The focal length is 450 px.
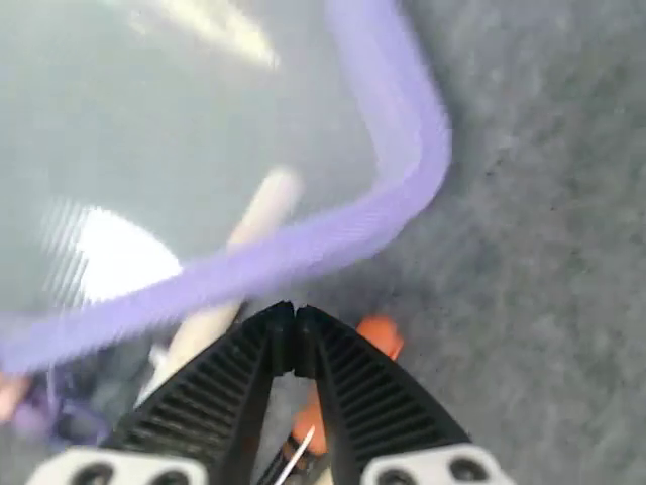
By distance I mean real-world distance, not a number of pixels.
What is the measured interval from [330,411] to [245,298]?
0.053 metres

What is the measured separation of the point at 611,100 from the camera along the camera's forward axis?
14.4 cm

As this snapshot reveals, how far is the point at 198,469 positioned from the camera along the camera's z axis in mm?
72

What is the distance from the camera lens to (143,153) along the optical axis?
13.9 centimetres

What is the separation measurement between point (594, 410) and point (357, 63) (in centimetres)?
13.0

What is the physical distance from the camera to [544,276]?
0.464 ft

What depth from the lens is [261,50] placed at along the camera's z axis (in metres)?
0.141

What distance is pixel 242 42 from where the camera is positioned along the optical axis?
0.463 ft

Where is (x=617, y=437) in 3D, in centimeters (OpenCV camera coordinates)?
(8.8, 6.0, 14.1)

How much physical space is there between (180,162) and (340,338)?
0.073 meters

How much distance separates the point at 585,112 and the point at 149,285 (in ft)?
0.476

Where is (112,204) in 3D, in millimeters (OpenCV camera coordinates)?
(-67, -12, 138)

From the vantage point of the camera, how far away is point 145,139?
0.456 feet

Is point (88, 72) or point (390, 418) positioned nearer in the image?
point (390, 418)

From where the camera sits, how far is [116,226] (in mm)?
138

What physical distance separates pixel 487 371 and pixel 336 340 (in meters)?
0.056

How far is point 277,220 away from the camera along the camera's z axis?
13.5 centimetres

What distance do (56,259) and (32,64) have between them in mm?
60

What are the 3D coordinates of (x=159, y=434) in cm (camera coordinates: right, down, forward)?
(-3.1, 3.4, 8.2)

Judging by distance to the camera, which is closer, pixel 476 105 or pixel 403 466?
pixel 403 466

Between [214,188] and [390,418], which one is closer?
[390,418]
